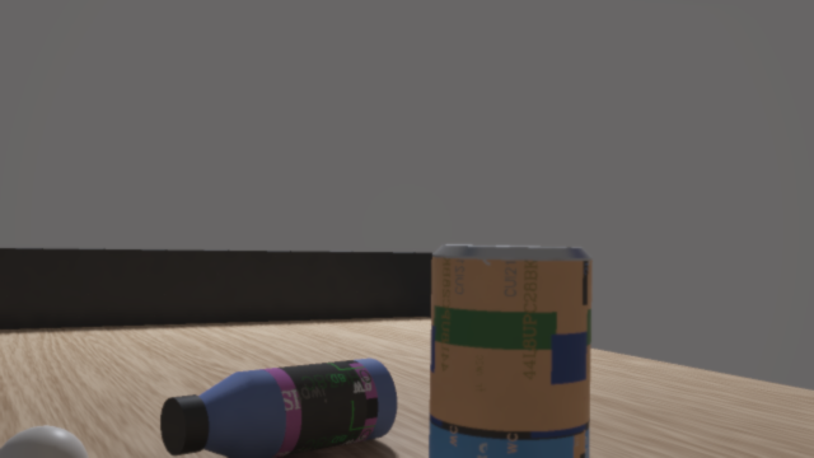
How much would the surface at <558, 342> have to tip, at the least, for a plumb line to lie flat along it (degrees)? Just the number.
0

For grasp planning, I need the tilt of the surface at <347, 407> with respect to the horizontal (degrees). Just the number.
85

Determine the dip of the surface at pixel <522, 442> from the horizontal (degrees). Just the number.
90

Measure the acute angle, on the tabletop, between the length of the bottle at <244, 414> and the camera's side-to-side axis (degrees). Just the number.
41

